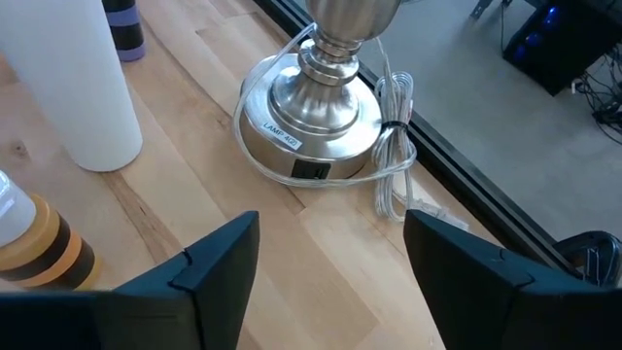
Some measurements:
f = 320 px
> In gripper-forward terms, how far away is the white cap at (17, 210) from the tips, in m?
It's 0.009 meters.
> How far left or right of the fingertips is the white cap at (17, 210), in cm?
I'd say 12.0 centimeters to the left.
